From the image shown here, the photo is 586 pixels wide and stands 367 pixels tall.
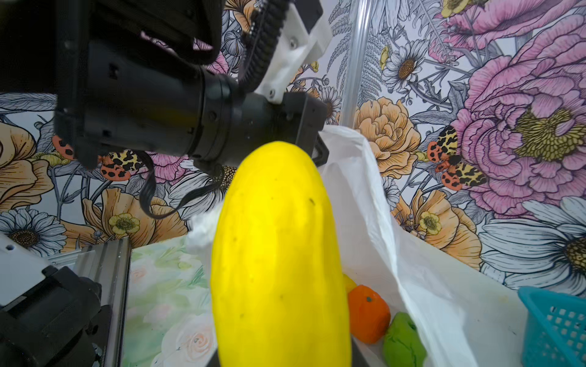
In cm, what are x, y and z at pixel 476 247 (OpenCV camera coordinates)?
(47.6, 12.4, 51.5)

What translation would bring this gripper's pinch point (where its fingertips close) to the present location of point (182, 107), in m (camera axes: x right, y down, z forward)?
(-0.057, -0.096, 0.020)

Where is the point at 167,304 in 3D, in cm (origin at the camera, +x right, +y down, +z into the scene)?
(-22.1, 18.8, 37.7)

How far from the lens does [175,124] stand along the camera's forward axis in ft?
0.380

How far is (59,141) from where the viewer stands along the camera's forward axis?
0.411 meters

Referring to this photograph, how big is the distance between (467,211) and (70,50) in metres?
0.705

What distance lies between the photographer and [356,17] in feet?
2.130

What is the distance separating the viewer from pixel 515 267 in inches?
18.14

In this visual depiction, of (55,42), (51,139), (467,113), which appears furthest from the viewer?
(467,113)

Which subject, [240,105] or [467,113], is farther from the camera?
[467,113]

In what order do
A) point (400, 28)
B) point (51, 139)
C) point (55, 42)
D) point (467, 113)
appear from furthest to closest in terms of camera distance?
1. point (400, 28)
2. point (467, 113)
3. point (51, 139)
4. point (55, 42)

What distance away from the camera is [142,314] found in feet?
1.179

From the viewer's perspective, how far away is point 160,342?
1.050 ft

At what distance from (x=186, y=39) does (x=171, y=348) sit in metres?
0.381

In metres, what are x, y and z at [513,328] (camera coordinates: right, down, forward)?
(0.410, 0.225, 0.369)

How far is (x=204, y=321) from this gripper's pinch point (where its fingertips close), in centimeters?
33.0

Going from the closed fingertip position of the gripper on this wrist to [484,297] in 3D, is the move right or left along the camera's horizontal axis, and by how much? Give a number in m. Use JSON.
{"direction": "right", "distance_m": 0.415}

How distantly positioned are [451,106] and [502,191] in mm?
219

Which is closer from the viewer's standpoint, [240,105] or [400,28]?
[240,105]

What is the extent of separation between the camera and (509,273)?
470mm

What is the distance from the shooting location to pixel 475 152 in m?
0.490

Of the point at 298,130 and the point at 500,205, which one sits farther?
the point at 500,205

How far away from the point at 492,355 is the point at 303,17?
513mm

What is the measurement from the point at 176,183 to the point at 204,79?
498 mm

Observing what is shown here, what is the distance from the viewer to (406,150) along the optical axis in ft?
2.057

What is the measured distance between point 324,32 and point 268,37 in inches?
3.76

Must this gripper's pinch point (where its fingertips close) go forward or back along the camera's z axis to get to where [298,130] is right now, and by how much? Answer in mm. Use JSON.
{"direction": "forward", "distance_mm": 48}
